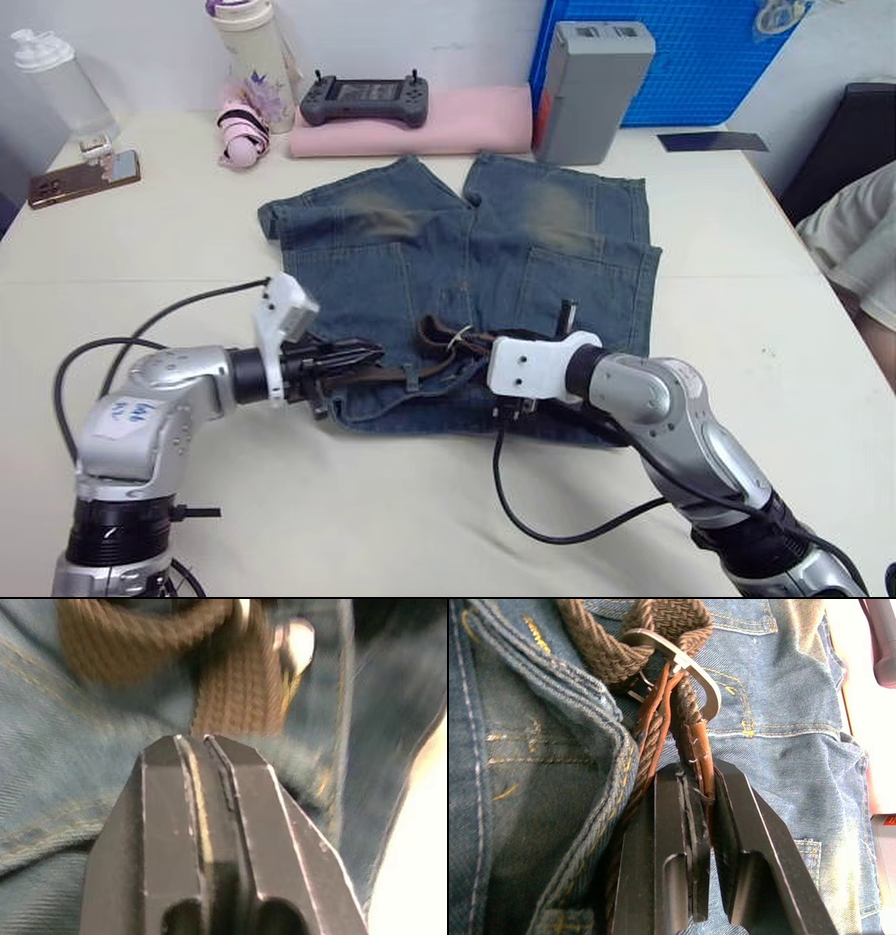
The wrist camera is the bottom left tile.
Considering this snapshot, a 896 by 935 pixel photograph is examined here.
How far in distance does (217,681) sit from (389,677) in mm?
103

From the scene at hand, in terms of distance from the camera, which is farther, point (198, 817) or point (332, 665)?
point (332, 665)

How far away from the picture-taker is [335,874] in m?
0.064

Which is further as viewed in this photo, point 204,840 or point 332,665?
point 332,665

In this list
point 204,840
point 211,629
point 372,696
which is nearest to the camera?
point 204,840

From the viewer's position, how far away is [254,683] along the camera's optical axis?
0.508ft

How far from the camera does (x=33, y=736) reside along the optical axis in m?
0.135

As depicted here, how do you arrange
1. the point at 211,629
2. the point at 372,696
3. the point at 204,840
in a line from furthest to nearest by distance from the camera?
the point at 372,696 → the point at 211,629 → the point at 204,840

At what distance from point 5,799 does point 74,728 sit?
0.100ft

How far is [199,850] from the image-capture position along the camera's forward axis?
6.1 centimetres

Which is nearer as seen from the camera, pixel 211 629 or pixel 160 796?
pixel 160 796

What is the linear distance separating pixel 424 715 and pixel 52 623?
16.4 centimetres

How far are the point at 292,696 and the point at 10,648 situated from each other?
0.314 ft

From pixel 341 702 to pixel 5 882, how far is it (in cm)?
11.7

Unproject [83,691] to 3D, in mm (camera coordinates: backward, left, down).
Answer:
(-148, 44, -24)

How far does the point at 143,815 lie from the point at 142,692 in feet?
0.321

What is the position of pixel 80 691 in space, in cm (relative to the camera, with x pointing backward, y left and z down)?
(-14.7, 4.5, -2.4)

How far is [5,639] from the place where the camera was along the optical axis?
15.3 cm

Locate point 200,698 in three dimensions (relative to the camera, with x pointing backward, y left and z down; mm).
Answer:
(-161, 8, -23)

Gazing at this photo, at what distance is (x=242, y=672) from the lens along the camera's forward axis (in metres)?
0.157

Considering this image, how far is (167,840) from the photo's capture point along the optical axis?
6.1 cm

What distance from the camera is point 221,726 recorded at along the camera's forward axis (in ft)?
0.492

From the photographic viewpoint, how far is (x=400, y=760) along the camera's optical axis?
0.695 feet
